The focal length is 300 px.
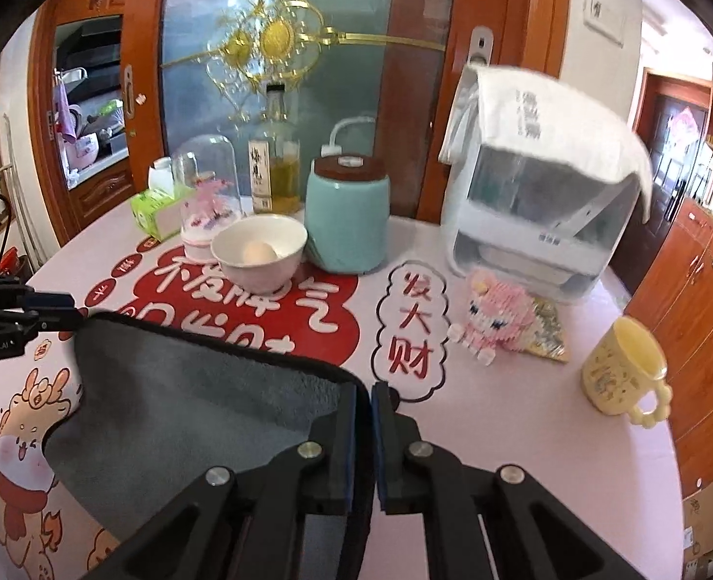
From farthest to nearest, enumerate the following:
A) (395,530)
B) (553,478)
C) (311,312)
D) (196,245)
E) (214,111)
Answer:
(214,111)
(196,245)
(311,312)
(553,478)
(395,530)

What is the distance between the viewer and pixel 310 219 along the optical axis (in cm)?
35.2

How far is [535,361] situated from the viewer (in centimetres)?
29.6

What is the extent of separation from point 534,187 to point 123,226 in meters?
0.727

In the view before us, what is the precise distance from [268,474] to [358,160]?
0.346m

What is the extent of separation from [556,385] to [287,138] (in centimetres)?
53.4

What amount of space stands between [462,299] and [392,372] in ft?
0.501

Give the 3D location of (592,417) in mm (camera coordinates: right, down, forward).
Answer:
(267, 138, 234)

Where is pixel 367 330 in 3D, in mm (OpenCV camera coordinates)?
(12, 43, 316)

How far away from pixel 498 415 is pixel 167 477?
0.293 metres

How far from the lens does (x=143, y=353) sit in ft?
0.808

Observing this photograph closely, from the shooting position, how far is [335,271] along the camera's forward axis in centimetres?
37.9

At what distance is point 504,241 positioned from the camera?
1.101 ft

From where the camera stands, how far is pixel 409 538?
6.21 inches

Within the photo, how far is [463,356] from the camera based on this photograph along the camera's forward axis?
0.977 ft

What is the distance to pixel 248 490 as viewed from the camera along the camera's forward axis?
6.1 cm

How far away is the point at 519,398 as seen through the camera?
0.844 feet

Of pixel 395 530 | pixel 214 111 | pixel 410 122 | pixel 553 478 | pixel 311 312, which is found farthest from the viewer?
pixel 214 111

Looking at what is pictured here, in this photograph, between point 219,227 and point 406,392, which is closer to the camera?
point 406,392

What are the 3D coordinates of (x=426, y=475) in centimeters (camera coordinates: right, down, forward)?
(1.8, 4.8, 6.5)

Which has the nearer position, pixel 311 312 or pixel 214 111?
pixel 311 312

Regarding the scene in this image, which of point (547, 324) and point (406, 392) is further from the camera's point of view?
point (547, 324)

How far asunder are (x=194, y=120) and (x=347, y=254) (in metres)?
0.518
